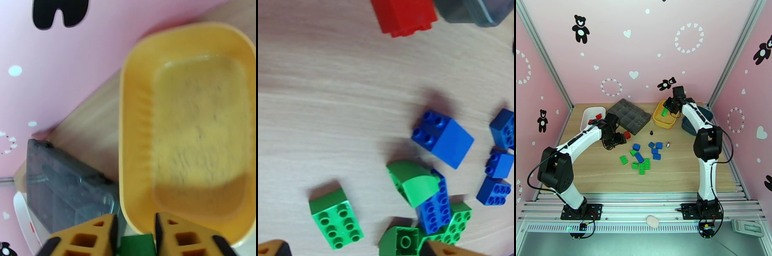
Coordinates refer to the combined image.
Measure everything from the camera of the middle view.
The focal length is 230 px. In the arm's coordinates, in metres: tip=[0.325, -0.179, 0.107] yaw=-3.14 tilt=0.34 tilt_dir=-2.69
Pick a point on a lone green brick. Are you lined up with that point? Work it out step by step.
Lone green brick: pixel (337, 218)
Spot straight below the gripper: (316, 160)
Error right in the picture ≈ 0.011 m
Error up in the picture ≈ -0.045 m
Picture right, in the arm's axes = (cos(yaw), sin(yaw)) = (cos(-3.14), sin(-3.14)) = (-1.000, -0.002)
Picture up, in the arm's axes = (-sin(yaw), cos(yaw)) = (0.002, -1.000)
Move = error right * picture right + error up * picture up = 0.011 * (-1.000, -0.002) + (-0.045) * (0.002, -1.000) = (-0.011, 0.045) m
Goal = tip + move = (0.325, -0.179) + (-0.011, 0.045) = (0.314, -0.134) m
Distance to move = sqrt((-0.011)^2 + 0.045^2) = 0.046 m
Lined up (within 0.02 m)? 0.046 >= 0.02, so no
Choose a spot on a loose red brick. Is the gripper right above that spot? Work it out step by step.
Loose red brick: pixel (403, 3)
Spot straight below the gripper: (316, 160)
Error right in the picture ≈ 0.051 m
Error up in the picture ≈ 0.115 m
Picture right, in the arm's axes = (cos(yaw), sin(yaw)) = (cos(-3.14), sin(-3.14)) = (-1.000, -0.002)
Picture up, in the arm's axes = (-sin(yaw), cos(yaw)) = (0.002, -1.000)
Move = error right * picture right + error up * picture up = 0.051 * (-1.000, -0.002) + 0.115 * (0.002, -1.000) = (-0.051, -0.115) m
Goal = tip + move = (0.325, -0.179) + (-0.051, -0.115) = (0.274, -0.294) m
Distance to move = sqrt((-0.051)^2 + (-0.115)^2) = 0.126 m
Lined up (within 0.02 m)? 0.126 >= 0.02, so no
